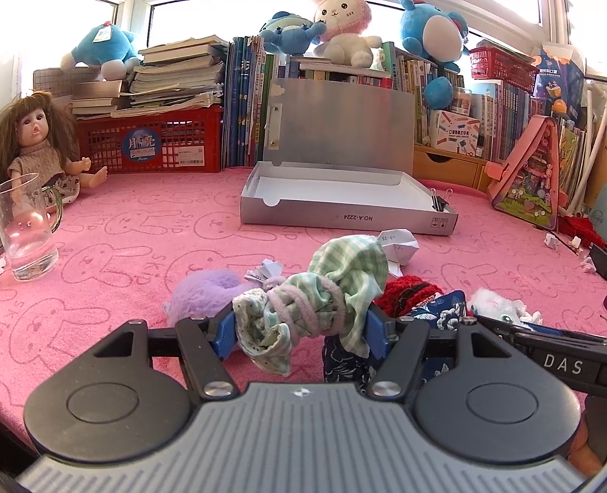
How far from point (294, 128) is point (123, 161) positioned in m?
0.405

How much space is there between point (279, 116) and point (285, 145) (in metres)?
0.063

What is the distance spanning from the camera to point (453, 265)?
0.308 metres

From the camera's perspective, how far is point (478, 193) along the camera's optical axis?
0.602m

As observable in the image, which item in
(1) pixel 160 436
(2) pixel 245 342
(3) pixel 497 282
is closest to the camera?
(1) pixel 160 436

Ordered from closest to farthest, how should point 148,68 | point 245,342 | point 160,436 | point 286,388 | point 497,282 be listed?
1. point 160,436
2. point 286,388
3. point 245,342
4. point 497,282
5. point 148,68

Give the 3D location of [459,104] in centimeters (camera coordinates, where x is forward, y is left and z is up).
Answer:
(56.4, -38.4, 32.9)

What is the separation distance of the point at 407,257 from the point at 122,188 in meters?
0.506

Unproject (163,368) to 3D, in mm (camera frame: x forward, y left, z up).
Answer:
(157, 92, -86)

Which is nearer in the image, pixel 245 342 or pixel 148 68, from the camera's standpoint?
pixel 245 342

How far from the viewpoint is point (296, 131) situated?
1.837 feet

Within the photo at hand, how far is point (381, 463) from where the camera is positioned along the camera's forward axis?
0.123 feet

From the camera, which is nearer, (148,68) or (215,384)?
(215,384)

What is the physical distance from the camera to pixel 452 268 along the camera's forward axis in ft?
0.988

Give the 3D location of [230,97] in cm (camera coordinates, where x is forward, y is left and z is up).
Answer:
(52.7, 15.1, 29.4)

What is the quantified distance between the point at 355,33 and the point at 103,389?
759mm

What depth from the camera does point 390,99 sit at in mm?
545

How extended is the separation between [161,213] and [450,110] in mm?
665

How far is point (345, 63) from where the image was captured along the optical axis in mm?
564

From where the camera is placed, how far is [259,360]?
12.8 centimetres

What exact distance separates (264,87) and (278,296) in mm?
540

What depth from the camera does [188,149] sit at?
552mm

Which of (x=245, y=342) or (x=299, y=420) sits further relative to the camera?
(x=245, y=342)
